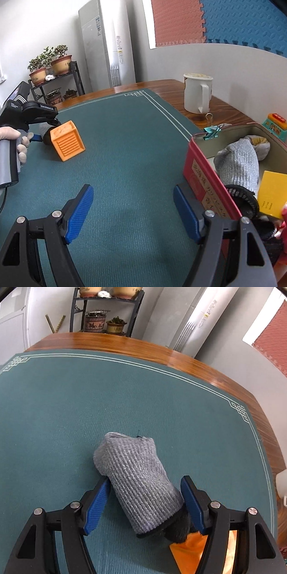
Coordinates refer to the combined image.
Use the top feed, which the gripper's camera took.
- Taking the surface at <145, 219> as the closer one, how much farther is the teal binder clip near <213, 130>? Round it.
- 1 inch
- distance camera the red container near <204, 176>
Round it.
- 5 inches
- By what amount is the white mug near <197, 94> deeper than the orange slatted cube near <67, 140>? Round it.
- 4 inches
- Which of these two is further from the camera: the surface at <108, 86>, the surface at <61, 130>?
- the surface at <108, 86>
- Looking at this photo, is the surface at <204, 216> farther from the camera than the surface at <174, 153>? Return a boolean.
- false
